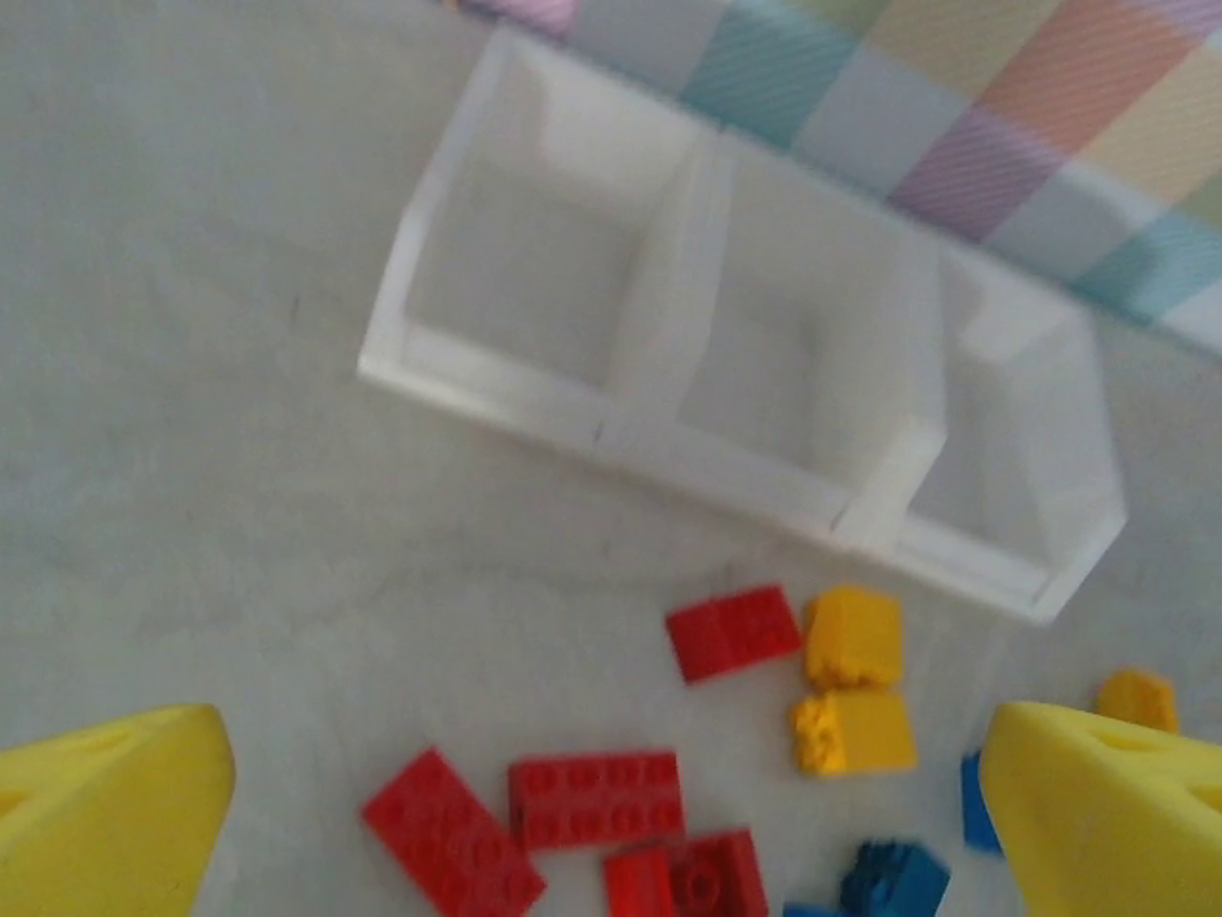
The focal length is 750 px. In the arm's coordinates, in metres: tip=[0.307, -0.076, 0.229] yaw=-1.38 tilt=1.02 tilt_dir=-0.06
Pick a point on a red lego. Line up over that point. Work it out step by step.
Red lego: pixel (464, 860)
Where the gripper would land: (385, 833)
Error right in the image ~ 0.027 m
Error up in the image ~ -0.008 m
Image right, in the arm's axes = (cos(yaw), sin(yaw)) = (cos(-1.38), sin(-1.38)) = (0.190, -0.982)
Image up, in the arm's axes = (-sin(yaw), cos(yaw)) = (0.982, 0.190)
Move = error right * image right + error up * image up = 0.027 * (0.190, -0.982) + (-0.008) * (0.982, 0.190) = (-0.003, -0.028) m
Target = tip + move = (0.307, -0.076) + (-0.003, -0.028) = (0.304, -0.104) m
Distance to move = sqrt((-0.003)**2 + (-0.028)**2) = 0.028 m
Lined up before moving (within 0.02 m)? 0.028 >= 0.02, so no
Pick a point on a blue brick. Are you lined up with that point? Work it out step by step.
Blue brick: pixel (898, 879)
Where the gripper would land: (385, 833)
Error right in the image ~ 0.197 m
Error up in the image ~ -0.015 m
Image right, in the arm's axes = (cos(yaw), sin(yaw)) = (cos(-1.38), sin(-1.38)) = (0.190, -0.982)
Image up, in the arm's axes = (-sin(yaw), cos(yaw)) = (0.982, 0.190)
Move = error right * image right + error up * image up = 0.197 * (0.190, -0.982) + (-0.015) * (0.982, 0.190) = (0.023, -0.196) m
Target = tip + move = (0.307, -0.076) + (0.023, -0.196) = (0.330, -0.272) m
Distance to move = sqrt(0.023**2 + (-0.196)**2) = 0.197 m
Lined up (within 0.02 m)? 0.197 >= 0.02, so no
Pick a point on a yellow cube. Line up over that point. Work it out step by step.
Yellow cube: pixel (854, 631)
Where the gripper would land: (385, 833)
Error right in the image ~ 0.191 m
Error up in the image ~ 0.083 m
Image right, in the arm's axes = (cos(yaw), sin(yaw)) = (cos(-1.38), sin(-1.38)) = (0.190, -0.982)
Image up, in the arm's axes = (-sin(yaw), cos(yaw)) = (0.982, 0.190)
Move = error right * image right + error up * image up = 0.191 * (0.190, -0.982) + 0.083 * (0.982, 0.190) = (0.118, -0.172) m
Target = tip + move = (0.307, -0.076) + (0.118, -0.172) = (0.425, -0.248) m
Distance to move = sqrt(0.118**2 + (-0.172)**2) = 0.209 m
Lined up before moving (within 0.02 m)? 0.209 >= 0.02, so no
